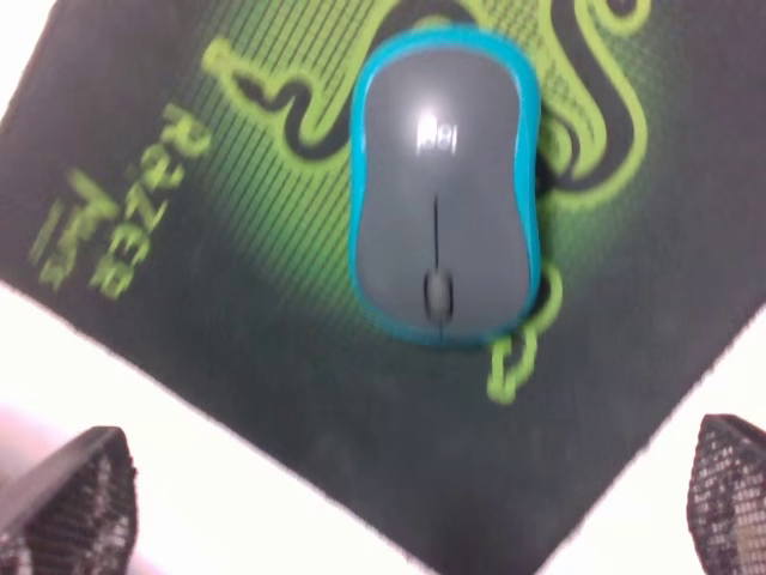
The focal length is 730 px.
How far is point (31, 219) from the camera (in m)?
0.267
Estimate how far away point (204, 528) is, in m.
0.283
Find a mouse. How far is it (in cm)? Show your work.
Pixel: (443, 198)
Endpoints: (444, 28), (444, 343)
Apparent span = 343 − 28 = 315 px
Physical span ≈ 9.5 cm
Distance = focal length × physical span ÷ apparent span = 730 × 9.5 ÷ 315 = 22.0 cm
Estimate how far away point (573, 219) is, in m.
0.235
